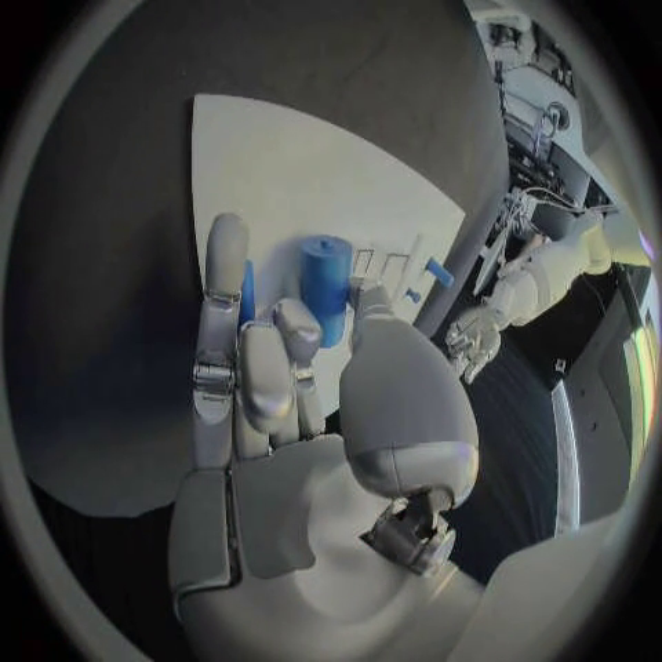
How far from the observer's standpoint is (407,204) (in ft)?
0.507

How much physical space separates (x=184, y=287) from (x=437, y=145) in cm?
23.4

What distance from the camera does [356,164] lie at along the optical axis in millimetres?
103

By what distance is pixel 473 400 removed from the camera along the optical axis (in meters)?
1.050

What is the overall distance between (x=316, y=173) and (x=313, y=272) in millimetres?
48

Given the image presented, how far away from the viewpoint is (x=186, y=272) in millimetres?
83

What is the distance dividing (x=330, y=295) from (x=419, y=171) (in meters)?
0.134

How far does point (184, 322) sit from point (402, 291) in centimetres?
25.2

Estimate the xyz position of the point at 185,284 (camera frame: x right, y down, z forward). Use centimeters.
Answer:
(-8.0, -2.1, 8.6)

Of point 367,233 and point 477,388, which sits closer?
point 367,233

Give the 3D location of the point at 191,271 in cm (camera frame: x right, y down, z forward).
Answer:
(-7.5, -2.6, 8.5)

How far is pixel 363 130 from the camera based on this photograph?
0.294 feet

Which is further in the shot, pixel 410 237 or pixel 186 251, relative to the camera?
pixel 410 237

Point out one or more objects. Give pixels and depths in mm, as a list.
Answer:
- short blue cylinder (326, 283): 112 mm

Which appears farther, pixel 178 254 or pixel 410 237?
pixel 410 237

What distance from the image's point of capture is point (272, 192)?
85mm

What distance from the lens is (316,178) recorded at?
0.094m

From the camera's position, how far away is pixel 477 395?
1.086 meters
